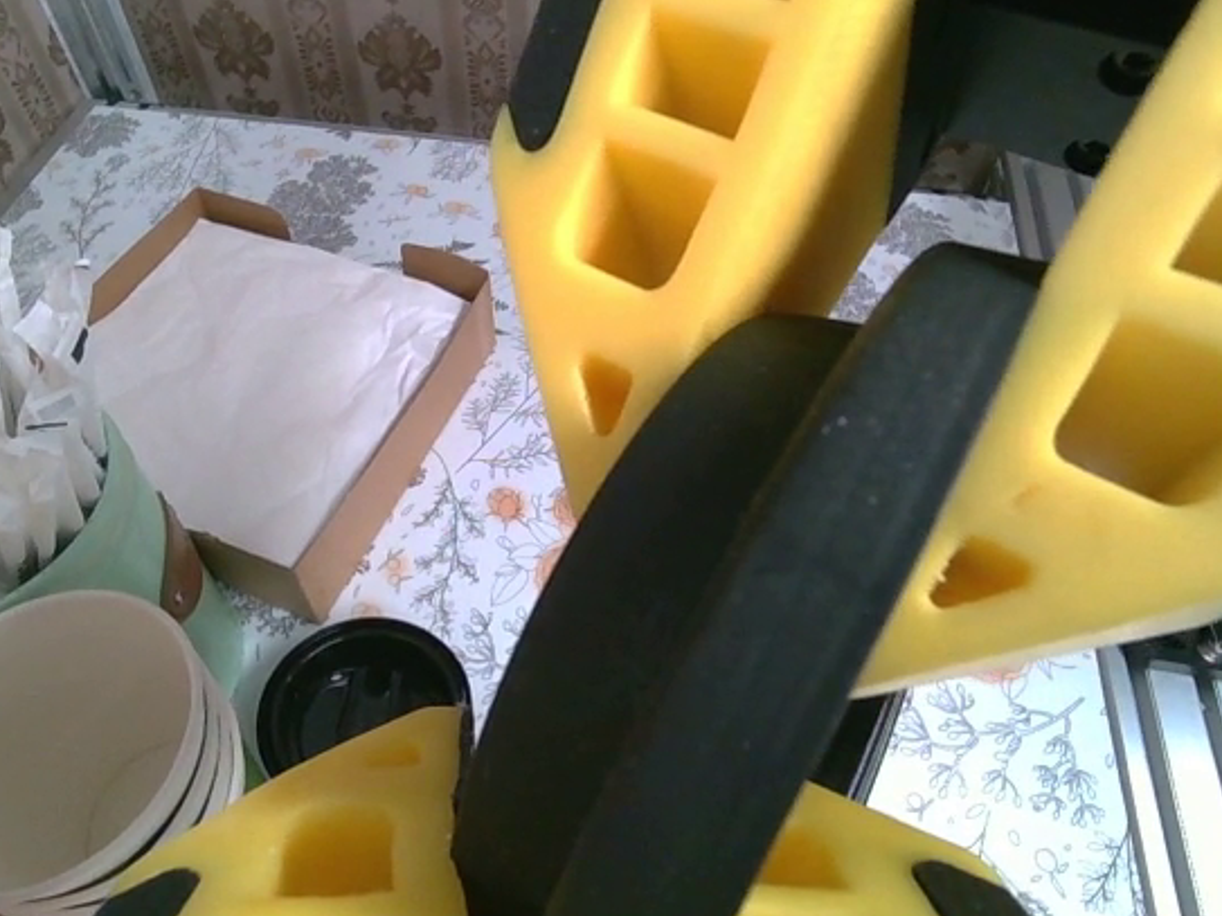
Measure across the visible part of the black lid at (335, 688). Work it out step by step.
Actual size ≈ 8.4 cm
Endpoints: (258, 717), (446, 648)
Apparent size = sqrt((446 - 258)^2 + (717 - 648)^2) = 200 px
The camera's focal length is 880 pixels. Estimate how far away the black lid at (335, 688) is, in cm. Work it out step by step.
Depth = focal length * actual size / apparent size = 880 * 8.4 / 200 = 37.0 cm
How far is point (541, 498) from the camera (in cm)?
47.6
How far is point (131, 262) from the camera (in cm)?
51.7
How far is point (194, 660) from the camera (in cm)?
26.0
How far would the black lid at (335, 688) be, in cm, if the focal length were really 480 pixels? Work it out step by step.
Depth = focal length * actual size / apparent size = 480 * 8.4 / 200 = 20.2 cm
